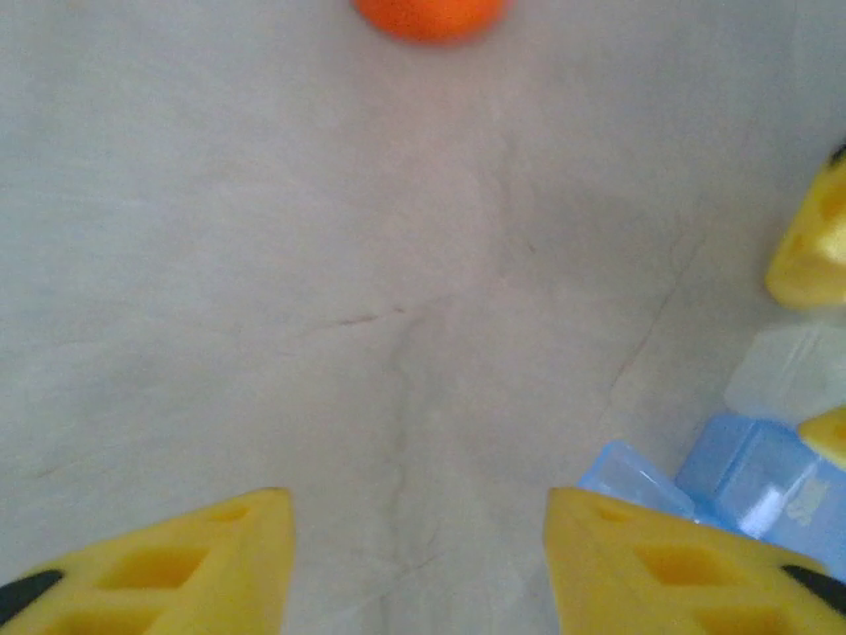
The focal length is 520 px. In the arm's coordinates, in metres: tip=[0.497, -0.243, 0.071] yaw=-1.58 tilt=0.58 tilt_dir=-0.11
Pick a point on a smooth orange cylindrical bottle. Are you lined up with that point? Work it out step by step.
Smooth orange cylindrical bottle: at (421, 20)
Going straight down, the gripper lands at: (406, 471)
Error right in the picture ~ 0.004 m
Error up in the picture ~ 0.122 m
Picture right, in the arm's axes = (cos(yaw), sin(yaw)) = (cos(-1.58), sin(-1.58)) = (-0.009, -1.000)
Picture up, in the arm's axes = (-sin(yaw), cos(yaw)) = (1.000, -0.009)
Move = error right * picture right + error up * picture up = 0.004 * (-0.009, -1.000) + 0.122 * (1.000, -0.009) = (0.122, -0.005) m
Target = tip + move = (0.497, -0.243) + (0.122, -0.005) = (0.619, -0.248) m
Distance to move = sqrt(0.122**2 + (-0.005)**2) = 0.122 m
Lined up (within 0.02 m)? 0.122 >= 0.02, so no
